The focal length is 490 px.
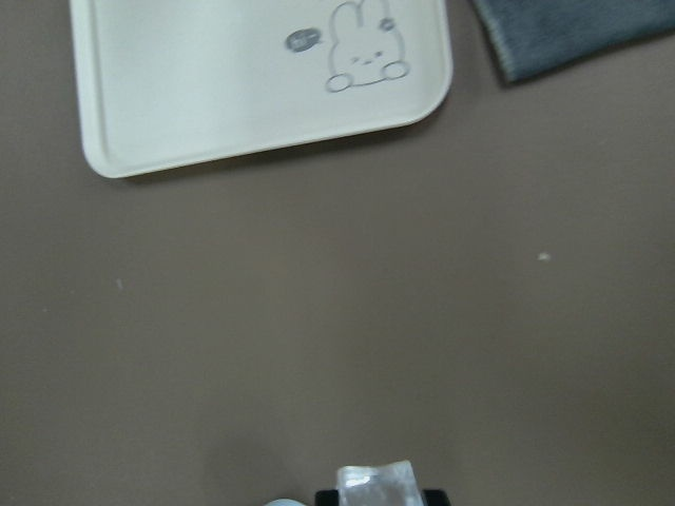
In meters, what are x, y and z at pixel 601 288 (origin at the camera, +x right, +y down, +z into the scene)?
(0.158, 0.022, 0.293)

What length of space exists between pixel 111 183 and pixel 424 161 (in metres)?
0.264

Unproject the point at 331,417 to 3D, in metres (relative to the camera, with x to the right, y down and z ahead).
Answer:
(-0.005, 0.118, 0.345)

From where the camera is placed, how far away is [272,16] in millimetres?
366

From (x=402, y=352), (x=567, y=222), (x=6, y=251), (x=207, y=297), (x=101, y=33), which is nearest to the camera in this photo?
(x=567, y=222)

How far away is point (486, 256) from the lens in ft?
1.031

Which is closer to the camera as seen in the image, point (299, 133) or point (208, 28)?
point (299, 133)

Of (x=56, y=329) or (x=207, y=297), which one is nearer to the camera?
(x=207, y=297)

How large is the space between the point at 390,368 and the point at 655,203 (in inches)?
7.50

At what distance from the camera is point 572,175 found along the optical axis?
0.299 m

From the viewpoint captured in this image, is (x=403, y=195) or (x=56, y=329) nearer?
(x=403, y=195)

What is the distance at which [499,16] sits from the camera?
1.006ft

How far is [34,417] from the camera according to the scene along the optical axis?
0.433 metres

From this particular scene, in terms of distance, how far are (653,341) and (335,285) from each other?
0.198 metres

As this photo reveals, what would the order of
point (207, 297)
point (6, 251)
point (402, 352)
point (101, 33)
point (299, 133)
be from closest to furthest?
point (402, 352), point (299, 133), point (207, 297), point (101, 33), point (6, 251)

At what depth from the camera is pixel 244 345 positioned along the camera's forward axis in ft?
1.208

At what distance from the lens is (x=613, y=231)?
11.47 inches

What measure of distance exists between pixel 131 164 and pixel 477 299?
0.960ft

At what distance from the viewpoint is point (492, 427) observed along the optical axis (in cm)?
31.0

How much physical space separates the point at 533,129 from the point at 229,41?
0.235m

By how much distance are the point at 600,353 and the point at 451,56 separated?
0.689 ft

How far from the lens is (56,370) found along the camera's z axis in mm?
426

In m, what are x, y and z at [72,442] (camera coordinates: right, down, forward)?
(-0.229, 0.164, 0.418)
